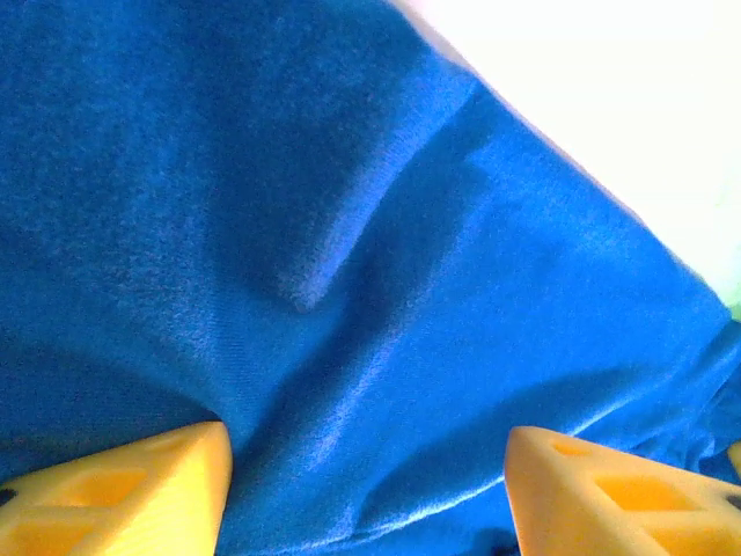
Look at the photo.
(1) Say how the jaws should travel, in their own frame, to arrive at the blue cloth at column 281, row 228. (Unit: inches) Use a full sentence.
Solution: Getting the fingertips onto the blue cloth requires moving 0.6 inches left, 1.7 inches up and 0.5 inches forward.
